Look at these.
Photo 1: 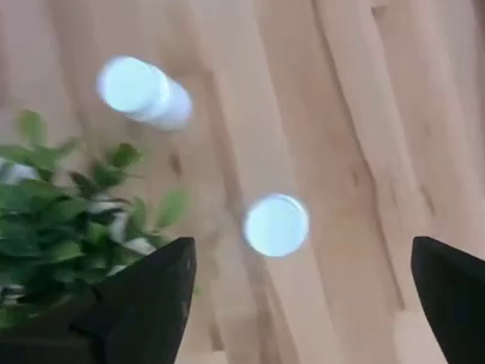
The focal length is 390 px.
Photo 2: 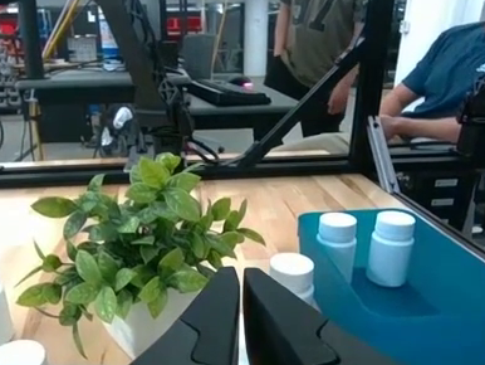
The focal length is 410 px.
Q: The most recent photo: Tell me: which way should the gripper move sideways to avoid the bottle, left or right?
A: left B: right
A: A: left
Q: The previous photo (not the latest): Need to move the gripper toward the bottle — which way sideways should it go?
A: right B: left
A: B: left
